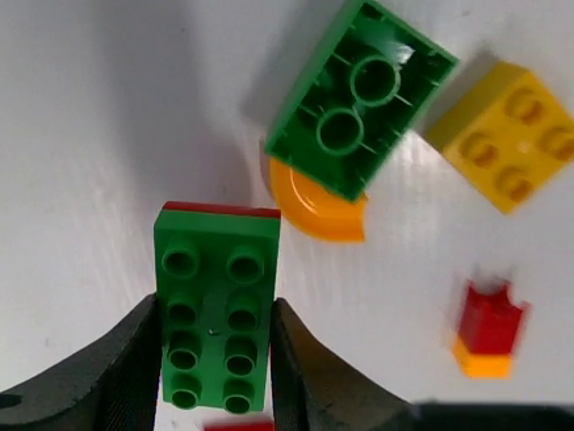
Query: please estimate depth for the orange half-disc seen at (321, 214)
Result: 6.8 inches
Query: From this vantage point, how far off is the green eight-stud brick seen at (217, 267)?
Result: 5.1 inches
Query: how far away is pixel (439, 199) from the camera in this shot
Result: 7.1 inches
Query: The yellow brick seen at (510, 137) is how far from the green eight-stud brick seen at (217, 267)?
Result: 3.6 inches
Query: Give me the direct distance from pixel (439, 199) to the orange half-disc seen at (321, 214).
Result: 1.6 inches
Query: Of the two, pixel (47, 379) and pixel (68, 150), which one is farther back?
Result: pixel (68, 150)
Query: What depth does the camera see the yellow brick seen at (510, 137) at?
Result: 6.0 inches
